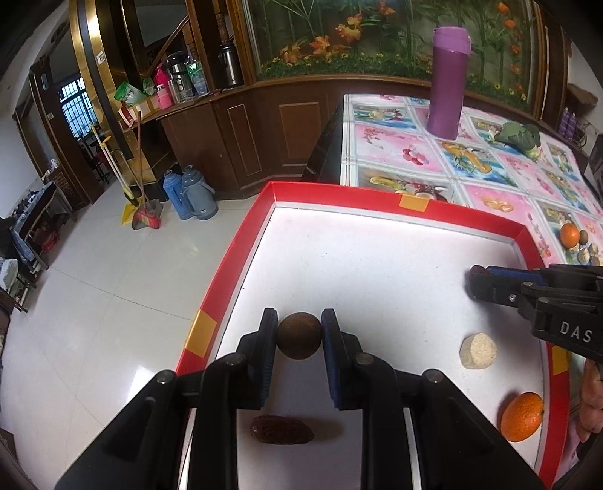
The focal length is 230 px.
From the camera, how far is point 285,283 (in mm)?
161

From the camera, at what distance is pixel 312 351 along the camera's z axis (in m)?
0.112

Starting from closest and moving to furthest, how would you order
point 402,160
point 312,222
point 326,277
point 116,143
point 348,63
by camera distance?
point 326,277, point 312,222, point 402,160, point 348,63, point 116,143

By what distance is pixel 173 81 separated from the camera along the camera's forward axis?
1037 mm

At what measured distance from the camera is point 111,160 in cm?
135.7

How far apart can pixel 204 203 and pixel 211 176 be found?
19.6cm

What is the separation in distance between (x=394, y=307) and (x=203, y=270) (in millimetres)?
1228

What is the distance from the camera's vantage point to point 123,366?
0.876m

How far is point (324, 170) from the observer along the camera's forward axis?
270mm

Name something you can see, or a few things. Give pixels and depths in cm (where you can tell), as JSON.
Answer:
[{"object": "dark red date", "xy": [282, 430], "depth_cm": 9.2}, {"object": "leafy vegetable", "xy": [518, 138]}, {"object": "beige round cake", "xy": [478, 351], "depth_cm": 10.1}, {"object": "purple flask", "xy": [449, 79]}, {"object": "round brown fruit", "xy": [300, 339], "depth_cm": 11.0}, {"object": "orange", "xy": [522, 417]}]

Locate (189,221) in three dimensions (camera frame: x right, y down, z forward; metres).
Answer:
(-0.773, -0.234, 1.502)

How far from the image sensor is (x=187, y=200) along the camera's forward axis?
1.403m

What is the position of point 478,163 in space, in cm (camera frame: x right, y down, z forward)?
(28.7, -14.8, 26.9)

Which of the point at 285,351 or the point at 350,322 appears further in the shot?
the point at 350,322

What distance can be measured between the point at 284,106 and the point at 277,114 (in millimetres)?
69

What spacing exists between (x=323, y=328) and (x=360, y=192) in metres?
0.122

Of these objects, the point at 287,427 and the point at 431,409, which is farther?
the point at 287,427

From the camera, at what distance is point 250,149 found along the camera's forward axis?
1.335 meters
